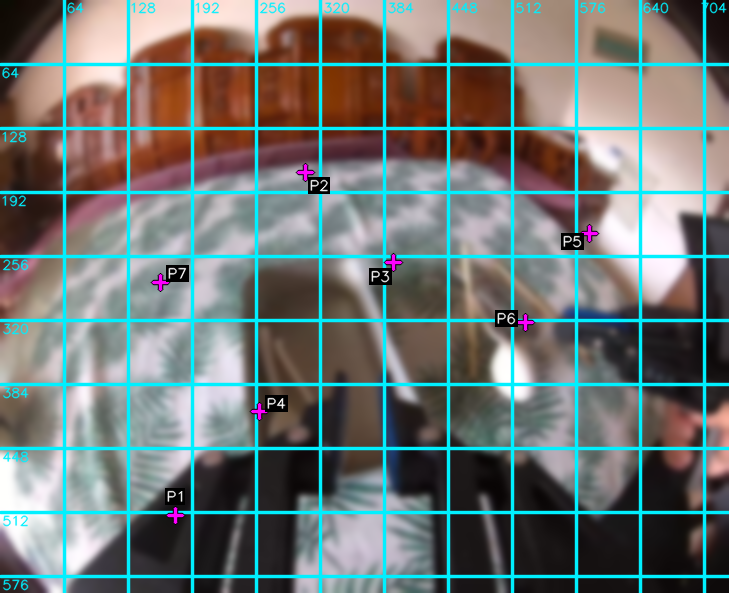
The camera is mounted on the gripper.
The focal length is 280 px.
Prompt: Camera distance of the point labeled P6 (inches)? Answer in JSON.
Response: {"estimate_in": 12.8}

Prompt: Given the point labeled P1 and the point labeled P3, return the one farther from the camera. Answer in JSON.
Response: {"estimate": "point labeled P3"}

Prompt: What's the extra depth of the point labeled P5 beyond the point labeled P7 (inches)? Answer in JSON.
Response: {"estimate_in": 40.4}

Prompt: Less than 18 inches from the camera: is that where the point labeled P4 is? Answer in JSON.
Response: {"estimate": true}

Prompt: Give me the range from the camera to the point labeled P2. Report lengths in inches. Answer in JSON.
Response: {"estimate_in": 22.3}

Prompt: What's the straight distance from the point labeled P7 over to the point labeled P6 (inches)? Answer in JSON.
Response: {"estimate_in": 19.9}

